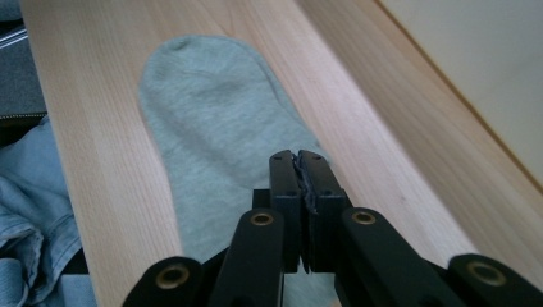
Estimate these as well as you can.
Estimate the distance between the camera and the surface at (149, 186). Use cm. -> about 15.2 centimeters
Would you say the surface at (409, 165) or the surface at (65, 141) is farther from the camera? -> the surface at (65, 141)
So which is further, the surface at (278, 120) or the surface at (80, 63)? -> the surface at (80, 63)
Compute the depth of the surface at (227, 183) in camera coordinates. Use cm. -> about 14.6 centimeters
